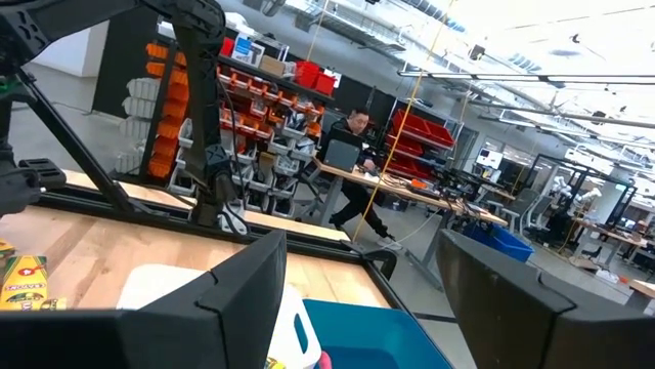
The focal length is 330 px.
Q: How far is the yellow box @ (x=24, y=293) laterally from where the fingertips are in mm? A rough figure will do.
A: 339 left
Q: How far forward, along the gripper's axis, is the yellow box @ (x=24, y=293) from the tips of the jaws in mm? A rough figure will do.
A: 194
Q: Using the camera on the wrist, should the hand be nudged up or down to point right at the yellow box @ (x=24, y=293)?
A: down
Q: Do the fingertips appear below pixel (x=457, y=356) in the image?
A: no
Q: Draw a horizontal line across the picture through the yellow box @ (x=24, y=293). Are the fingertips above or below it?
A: above
